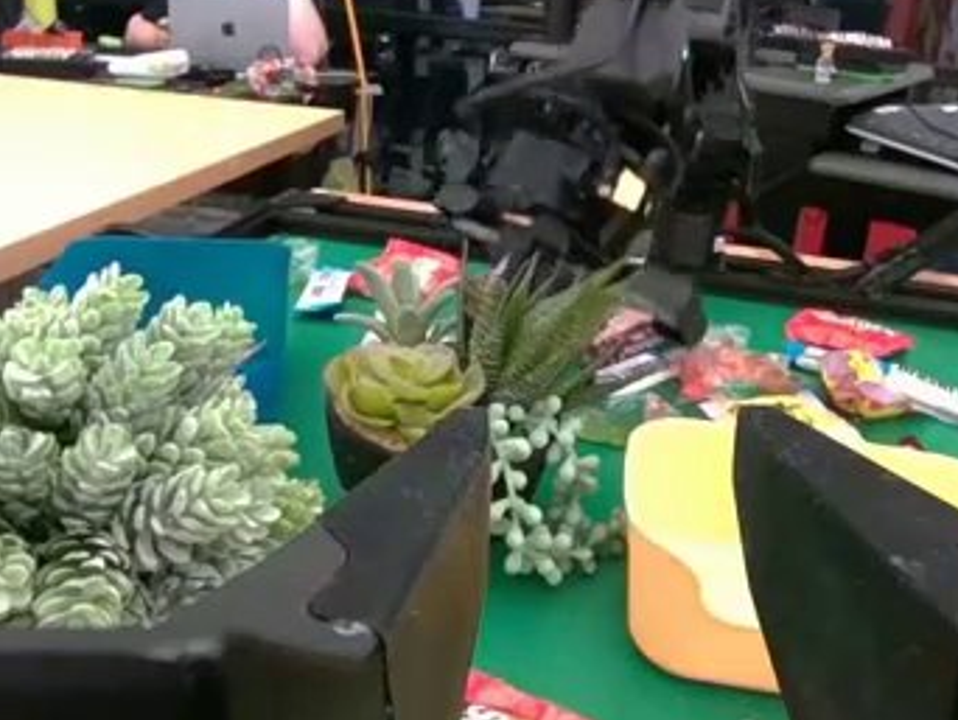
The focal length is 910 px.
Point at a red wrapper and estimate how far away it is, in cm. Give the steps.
Location: (816, 326)
Opposite edges: (790, 320), (907, 349)
Size in pixels = √((907 − 790)² + (349 − 320)²) = 121 px
Physical size ≈ 8.3 cm
Distance = focal length × physical size / size in pixels = 910 × 8.3 / 121 = 62.4 cm
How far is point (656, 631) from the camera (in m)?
0.323
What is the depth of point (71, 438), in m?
0.233
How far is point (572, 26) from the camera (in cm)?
127.1
